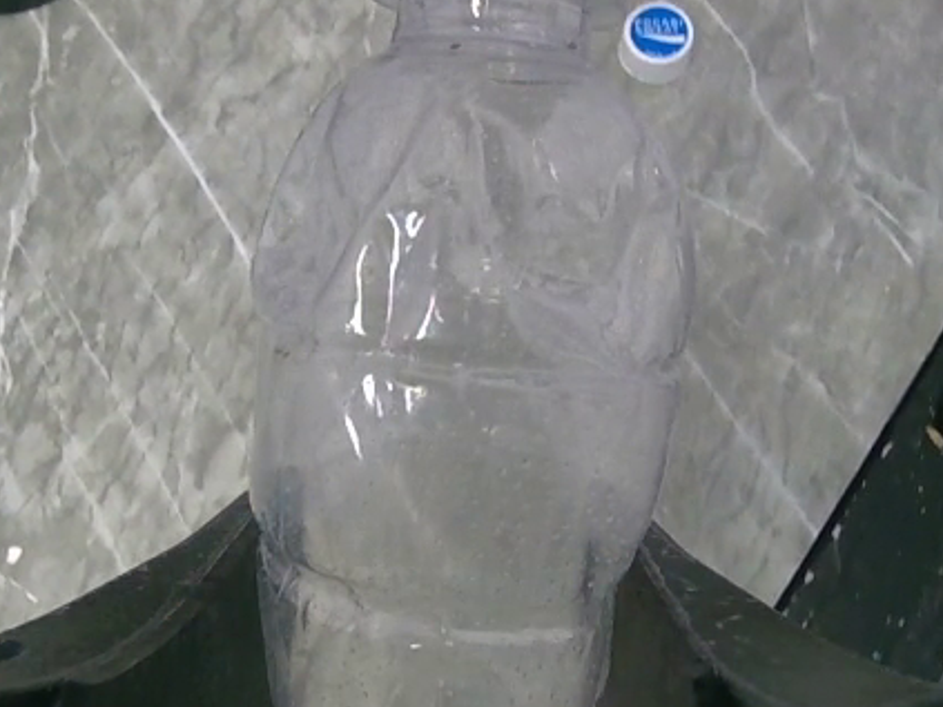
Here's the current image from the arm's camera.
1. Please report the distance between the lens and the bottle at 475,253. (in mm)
87 millimetres.
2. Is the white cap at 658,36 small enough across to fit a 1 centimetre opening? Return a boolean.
False
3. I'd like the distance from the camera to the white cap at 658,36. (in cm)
36.5 centimetres.
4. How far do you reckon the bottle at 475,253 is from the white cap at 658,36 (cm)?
31.8 centimetres.
